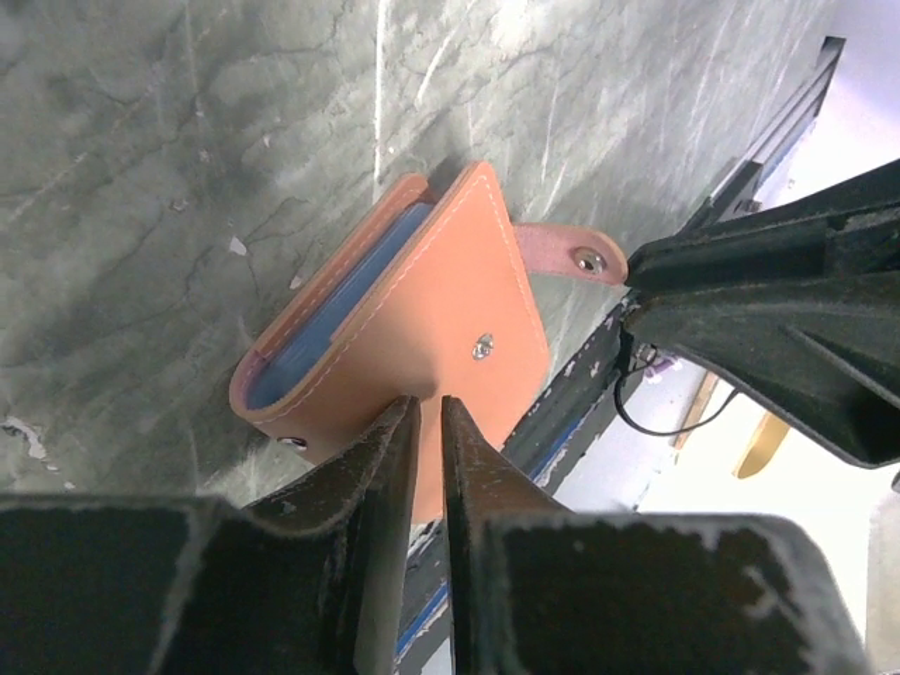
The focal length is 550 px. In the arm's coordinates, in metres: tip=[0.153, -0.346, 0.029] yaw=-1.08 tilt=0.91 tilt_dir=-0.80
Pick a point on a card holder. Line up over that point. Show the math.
Card holder: pixel (419, 310)
Spot straight below the gripper: (431, 398)
Offset right in the image: about -0.003 m
Offset up in the image: about 0.032 m
Image right, in the arm's axes = (cos(yaw), sin(yaw)) = (cos(-1.08), sin(-1.08)) = (0.471, -0.882)
Image up, in the arm's axes = (-sin(yaw), cos(yaw)) = (0.882, 0.471)
Move = offset right * image right + offset up * image up = -0.003 * (0.471, -0.882) + 0.032 * (0.882, 0.471) = (0.027, 0.018) m
Goal = tip + move = (0.153, -0.346) + (0.027, 0.018) = (0.180, -0.328) m
Distance to move = sqrt(0.027^2 + 0.018^2) = 0.032 m
Lined up to begin with (within 0.02 m)? 0.032 >= 0.02, so no
